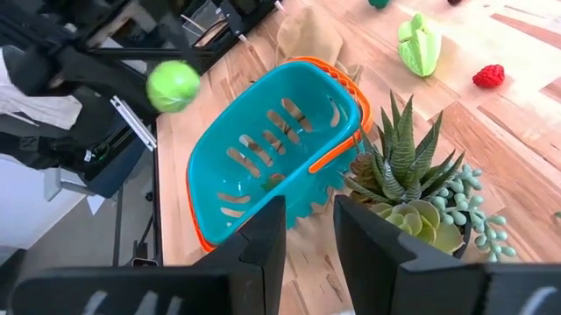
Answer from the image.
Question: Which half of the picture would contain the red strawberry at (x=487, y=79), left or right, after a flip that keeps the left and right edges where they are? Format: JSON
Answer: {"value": "right"}

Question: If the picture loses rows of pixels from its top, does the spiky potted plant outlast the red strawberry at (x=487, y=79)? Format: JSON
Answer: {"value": "yes"}

